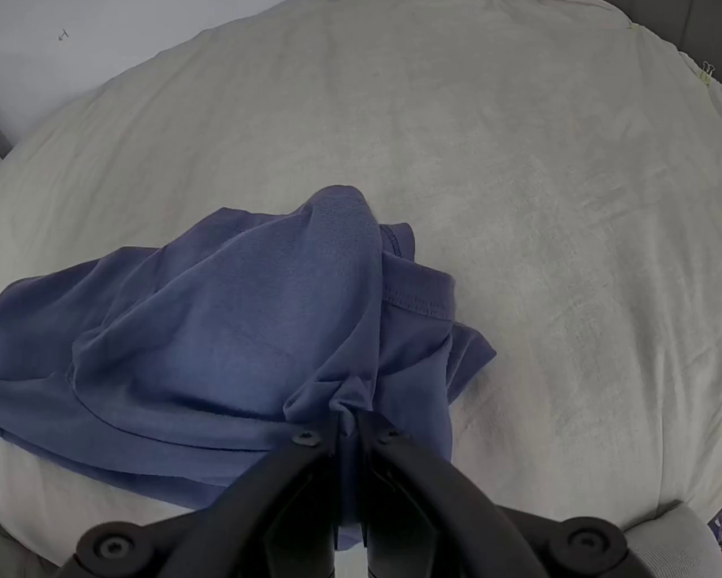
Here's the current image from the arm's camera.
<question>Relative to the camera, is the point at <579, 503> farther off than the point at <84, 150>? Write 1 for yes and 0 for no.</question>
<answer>0</answer>
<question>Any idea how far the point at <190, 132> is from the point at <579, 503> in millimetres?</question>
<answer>452</answer>
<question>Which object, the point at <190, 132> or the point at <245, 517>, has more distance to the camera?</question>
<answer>point at <190, 132></answer>
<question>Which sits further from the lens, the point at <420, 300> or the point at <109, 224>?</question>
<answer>point at <109, 224></answer>
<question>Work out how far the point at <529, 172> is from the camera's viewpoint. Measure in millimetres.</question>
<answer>204</answer>
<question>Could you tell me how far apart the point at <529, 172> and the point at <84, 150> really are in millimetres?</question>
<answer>608</answer>
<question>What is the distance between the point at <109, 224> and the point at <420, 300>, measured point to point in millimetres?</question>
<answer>300</answer>
